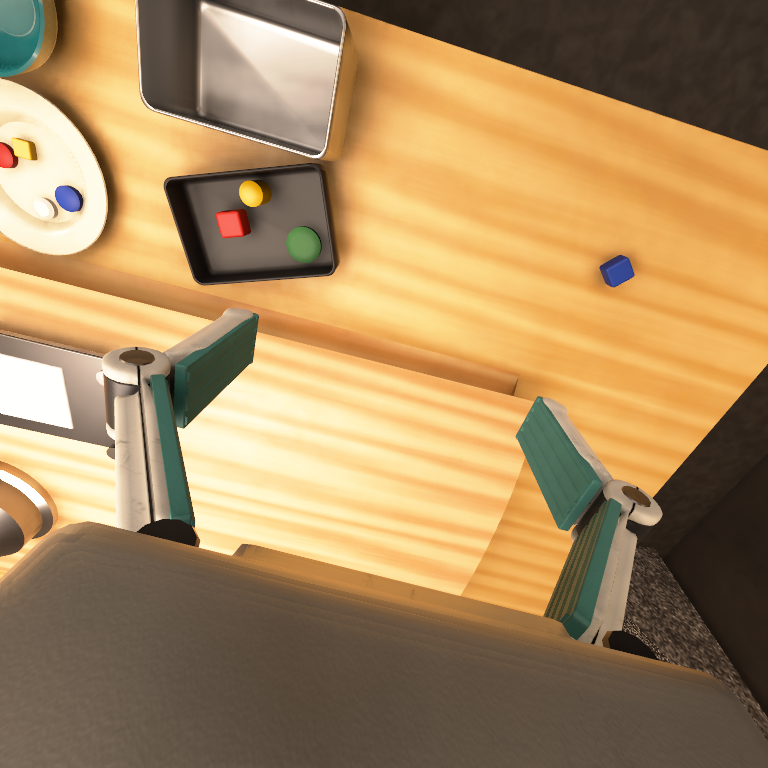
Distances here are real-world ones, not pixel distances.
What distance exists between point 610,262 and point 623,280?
23 millimetres

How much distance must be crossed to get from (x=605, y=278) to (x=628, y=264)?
0.077 feet

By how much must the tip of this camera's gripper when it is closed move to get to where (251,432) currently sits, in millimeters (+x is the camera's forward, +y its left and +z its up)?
(218, 141, -50)

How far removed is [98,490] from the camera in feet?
1.371

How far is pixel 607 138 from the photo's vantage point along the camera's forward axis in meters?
0.348

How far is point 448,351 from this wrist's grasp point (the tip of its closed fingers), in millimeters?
299

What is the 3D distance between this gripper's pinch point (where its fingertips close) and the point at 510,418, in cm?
26.9

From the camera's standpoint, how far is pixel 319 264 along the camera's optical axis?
1.348 ft

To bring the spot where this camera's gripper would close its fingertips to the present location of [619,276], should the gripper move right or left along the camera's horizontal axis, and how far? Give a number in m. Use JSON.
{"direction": "right", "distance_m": 0.238}

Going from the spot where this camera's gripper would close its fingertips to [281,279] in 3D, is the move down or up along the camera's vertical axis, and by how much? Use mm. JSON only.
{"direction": "up", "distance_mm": 107}

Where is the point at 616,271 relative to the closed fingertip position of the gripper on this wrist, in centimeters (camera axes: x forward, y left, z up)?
(21.6, -23.3, 11.5)

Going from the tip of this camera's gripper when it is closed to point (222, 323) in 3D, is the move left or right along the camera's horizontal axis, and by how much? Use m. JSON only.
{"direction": "left", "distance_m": 0.067}

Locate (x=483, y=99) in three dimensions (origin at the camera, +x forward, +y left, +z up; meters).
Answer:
(0.338, -0.089, 0.253)

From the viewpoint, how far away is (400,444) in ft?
1.308

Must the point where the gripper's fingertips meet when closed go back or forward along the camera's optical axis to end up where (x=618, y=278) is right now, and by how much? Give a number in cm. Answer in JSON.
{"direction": "forward", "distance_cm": 21.9}

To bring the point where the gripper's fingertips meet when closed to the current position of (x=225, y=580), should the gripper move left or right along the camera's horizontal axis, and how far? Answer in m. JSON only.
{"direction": "left", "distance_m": 0.024}

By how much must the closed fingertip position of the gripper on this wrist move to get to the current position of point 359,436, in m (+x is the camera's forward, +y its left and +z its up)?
(0.223, 0.030, -0.055)

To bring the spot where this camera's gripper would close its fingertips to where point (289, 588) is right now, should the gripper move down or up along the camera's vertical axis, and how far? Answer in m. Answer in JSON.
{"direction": "down", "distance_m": 0.026}

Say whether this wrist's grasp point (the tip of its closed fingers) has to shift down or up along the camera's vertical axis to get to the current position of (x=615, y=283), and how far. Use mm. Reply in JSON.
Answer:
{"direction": "up", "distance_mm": 104}

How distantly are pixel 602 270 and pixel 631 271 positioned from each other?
0.026 m
